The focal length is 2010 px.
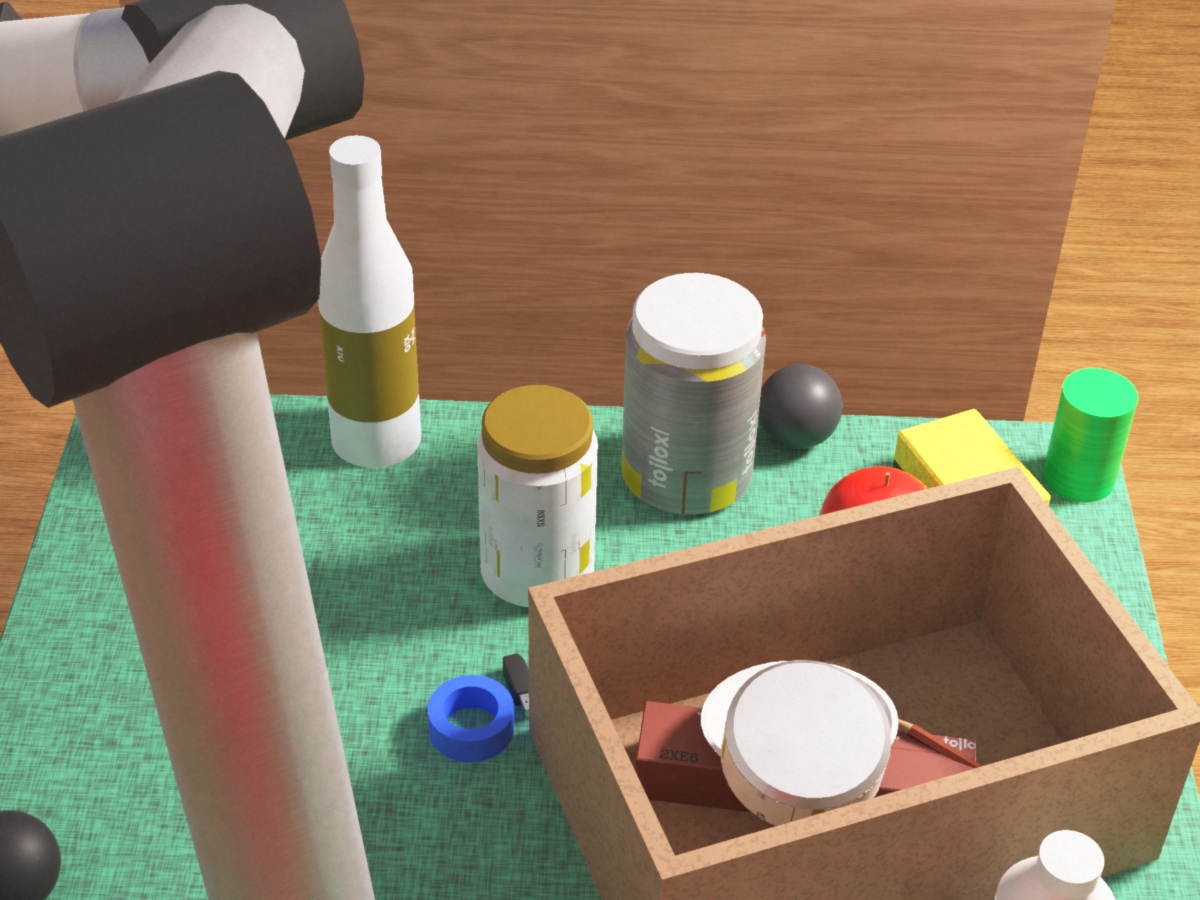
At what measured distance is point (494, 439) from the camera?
1161mm

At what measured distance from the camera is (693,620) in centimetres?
113.9

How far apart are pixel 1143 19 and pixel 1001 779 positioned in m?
2.546

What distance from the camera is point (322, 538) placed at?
4.203 ft

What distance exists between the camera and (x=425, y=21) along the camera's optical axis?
4.871 feet

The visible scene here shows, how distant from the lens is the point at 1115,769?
1.031m

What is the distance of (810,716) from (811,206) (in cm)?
65.1

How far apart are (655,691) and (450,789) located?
5.19 inches

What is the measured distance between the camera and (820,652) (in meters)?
1.201

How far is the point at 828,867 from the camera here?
0.997 meters

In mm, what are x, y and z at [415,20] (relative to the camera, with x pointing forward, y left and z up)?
(1484, 136, 317)

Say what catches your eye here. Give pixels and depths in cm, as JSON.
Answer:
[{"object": "ball", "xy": [800, 406], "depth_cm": 131.3}, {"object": "cylinder", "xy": [1089, 434], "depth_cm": 128.1}]

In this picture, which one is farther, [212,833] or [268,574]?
[212,833]

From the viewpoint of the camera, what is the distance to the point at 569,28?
4.871ft

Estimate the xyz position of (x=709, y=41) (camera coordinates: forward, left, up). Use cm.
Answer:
(148.8, -8.1, 30.2)

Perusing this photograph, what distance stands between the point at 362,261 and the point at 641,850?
430 millimetres

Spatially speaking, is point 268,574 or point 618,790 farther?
point 618,790

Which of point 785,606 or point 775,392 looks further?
point 775,392
